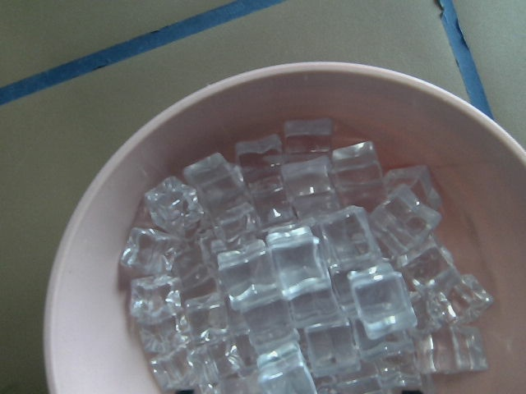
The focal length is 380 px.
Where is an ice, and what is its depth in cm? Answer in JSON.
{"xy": [176, 209], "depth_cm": 17.6}
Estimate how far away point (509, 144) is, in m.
0.137
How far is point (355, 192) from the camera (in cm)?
18.3
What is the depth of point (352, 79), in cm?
14.1
